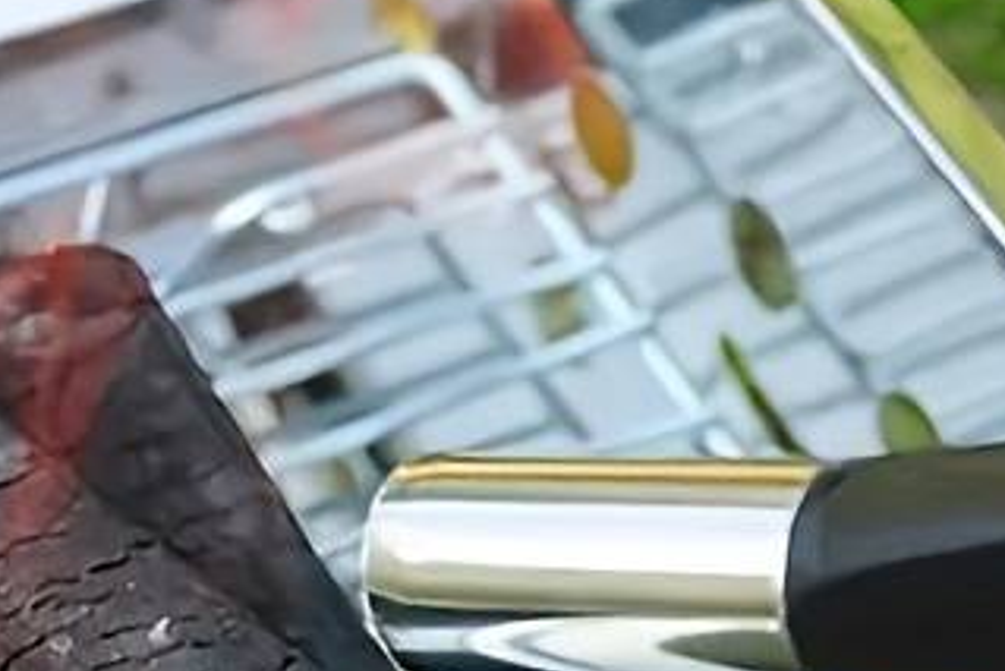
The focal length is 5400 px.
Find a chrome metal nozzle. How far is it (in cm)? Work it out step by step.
Location: (587, 568)
Opposite edges: (363, 568), (782, 568)
Size in pixels = 782 - 363 = 419 px
Real size ≈ 5.1 cm
Distance from the camera = focal length * real size / size in pixels = 5400 * 5.1 / 419 = 65.7 cm
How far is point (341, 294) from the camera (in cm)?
94.0
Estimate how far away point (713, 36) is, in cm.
93.5
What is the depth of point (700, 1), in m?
0.935
